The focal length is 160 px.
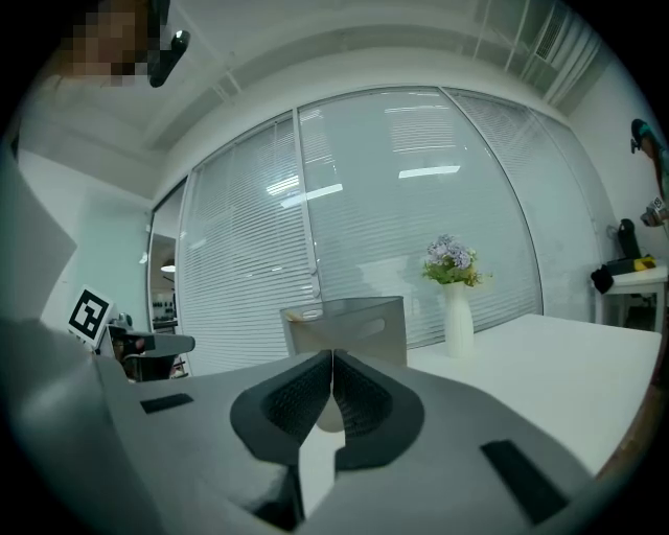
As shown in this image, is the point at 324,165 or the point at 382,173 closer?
the point at 382,173

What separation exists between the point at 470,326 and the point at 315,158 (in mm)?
995

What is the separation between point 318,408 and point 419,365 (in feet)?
1.52

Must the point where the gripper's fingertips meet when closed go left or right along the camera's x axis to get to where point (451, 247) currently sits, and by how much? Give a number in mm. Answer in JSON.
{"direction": "right", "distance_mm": 284}

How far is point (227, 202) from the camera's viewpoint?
86.1 cm

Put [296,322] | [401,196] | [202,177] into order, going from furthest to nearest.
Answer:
1. [202,177]
2. [401,196]
3. [296,322]

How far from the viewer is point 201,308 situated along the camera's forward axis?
2.643 feet

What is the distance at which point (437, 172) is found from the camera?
591mm

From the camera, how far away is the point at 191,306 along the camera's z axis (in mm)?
830

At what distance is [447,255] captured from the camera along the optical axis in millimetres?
329

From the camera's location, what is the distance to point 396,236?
609 millimetres

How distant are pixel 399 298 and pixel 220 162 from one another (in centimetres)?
155.6

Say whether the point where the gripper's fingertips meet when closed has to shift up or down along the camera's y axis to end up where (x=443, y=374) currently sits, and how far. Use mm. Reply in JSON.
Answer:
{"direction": "down", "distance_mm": 221}

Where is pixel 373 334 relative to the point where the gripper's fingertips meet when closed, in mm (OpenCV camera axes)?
(78, 62, 159)

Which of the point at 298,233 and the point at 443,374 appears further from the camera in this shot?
the point at 298,233

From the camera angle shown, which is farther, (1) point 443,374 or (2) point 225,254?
(2) point 225,254

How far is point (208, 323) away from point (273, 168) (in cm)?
100.6

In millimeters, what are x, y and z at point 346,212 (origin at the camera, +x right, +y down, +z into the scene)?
(55, -253, 664)

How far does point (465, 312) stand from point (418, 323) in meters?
0.21

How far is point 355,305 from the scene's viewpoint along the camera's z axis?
509 millimetres

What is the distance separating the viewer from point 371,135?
68.6 cm

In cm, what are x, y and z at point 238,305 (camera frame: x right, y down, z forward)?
(-49.6, 18.4, 74.1)

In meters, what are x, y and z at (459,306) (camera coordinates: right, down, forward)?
(0.367, 0.106, 0.384)

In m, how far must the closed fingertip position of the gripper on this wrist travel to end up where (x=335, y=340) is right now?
0.14

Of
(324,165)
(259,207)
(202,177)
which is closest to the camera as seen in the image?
(324,165)

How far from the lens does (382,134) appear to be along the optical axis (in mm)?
674

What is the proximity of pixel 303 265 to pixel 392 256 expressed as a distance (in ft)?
1.24
